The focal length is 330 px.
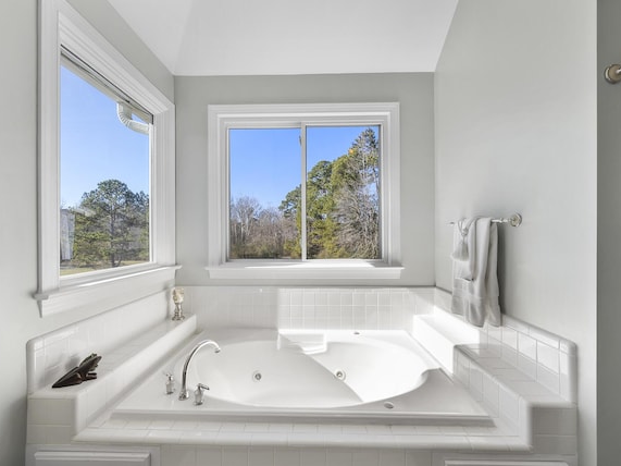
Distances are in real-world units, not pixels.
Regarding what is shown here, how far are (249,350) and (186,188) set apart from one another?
1.20 meters

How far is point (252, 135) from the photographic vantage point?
2.52m

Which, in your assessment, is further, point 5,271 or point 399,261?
point 399,261

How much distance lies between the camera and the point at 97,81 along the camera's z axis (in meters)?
1.62

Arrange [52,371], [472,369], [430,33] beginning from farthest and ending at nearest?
[430,33], [472,369], [52,371]

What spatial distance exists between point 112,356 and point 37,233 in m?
0.67

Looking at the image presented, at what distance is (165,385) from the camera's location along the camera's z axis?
148 centimetres

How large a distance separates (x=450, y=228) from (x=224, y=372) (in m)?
1.64

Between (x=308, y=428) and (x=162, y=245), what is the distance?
1544 millimetres

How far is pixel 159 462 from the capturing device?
3.78ft

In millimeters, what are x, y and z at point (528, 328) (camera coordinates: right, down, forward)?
(863, 378, 1336)

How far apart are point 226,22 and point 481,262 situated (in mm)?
2008

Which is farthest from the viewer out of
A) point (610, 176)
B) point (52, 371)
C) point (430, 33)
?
point (430, 33)

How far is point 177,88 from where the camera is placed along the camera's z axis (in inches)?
92.4

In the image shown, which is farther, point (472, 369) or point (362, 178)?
point (362, 178)

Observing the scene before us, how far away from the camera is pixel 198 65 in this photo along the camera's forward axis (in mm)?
2278

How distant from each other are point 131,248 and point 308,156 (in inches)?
53.1

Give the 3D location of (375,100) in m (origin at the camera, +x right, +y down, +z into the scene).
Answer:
(0.46, -0.93, 2.34)

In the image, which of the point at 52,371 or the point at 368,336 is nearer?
the point at 52,371

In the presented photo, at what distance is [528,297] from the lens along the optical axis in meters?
1.36

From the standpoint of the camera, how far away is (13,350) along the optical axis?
110 centimetres

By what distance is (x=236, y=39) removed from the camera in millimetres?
2143

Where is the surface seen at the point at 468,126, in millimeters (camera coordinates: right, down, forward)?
(862, -580, 1837)
